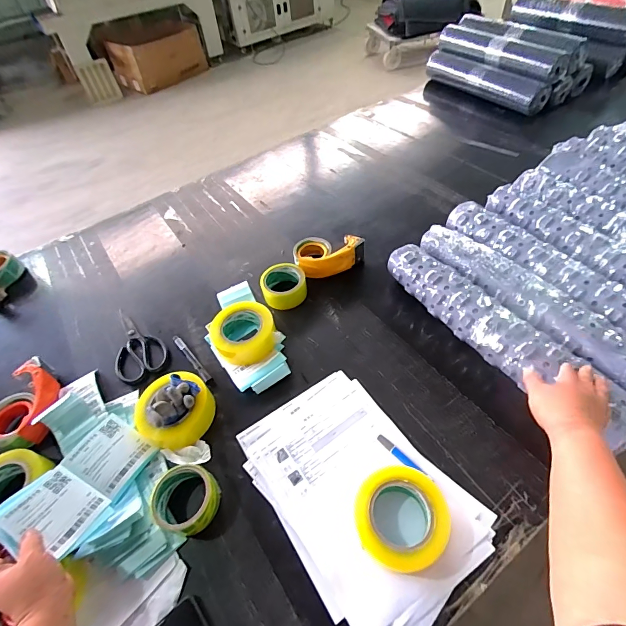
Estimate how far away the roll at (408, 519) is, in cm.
50.7
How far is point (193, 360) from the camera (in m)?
0.719
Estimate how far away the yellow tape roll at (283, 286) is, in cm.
81.0
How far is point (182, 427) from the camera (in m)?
0.616
